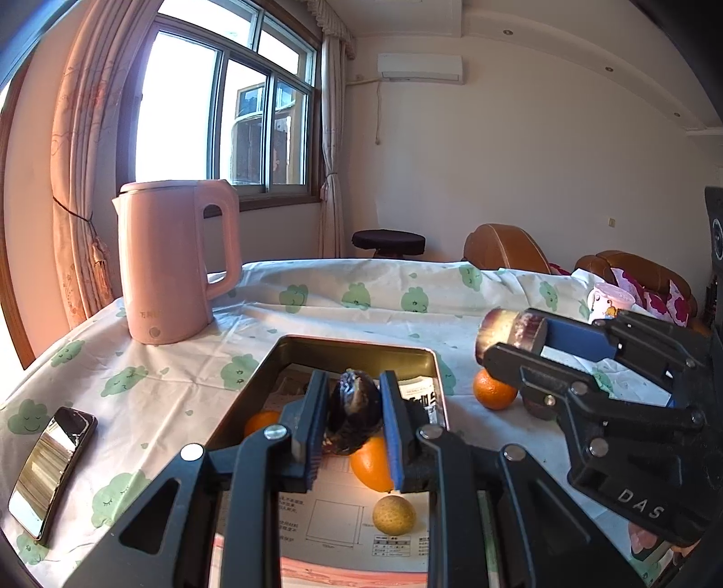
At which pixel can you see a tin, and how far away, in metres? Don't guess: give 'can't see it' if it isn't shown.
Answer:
356,355, 0.27 meters
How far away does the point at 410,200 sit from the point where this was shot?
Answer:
2.40 meters
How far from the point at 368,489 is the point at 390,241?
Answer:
2.02 meters
